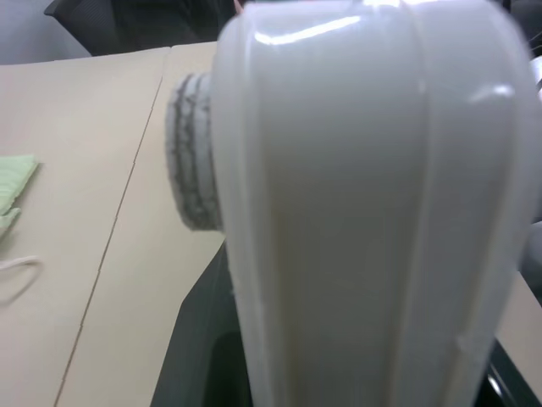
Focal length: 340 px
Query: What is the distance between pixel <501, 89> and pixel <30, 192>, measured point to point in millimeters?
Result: approx. 523 mm
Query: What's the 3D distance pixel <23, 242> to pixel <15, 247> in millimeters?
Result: approx. 8 mm
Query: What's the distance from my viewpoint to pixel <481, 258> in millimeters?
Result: approx. 56 mm
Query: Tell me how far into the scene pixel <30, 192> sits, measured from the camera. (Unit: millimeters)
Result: approx. 437 mm
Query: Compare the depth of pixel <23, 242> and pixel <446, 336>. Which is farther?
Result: pixel <23, 242>
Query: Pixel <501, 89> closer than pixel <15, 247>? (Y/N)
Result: Y
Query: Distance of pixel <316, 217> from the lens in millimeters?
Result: approx. 56 mm
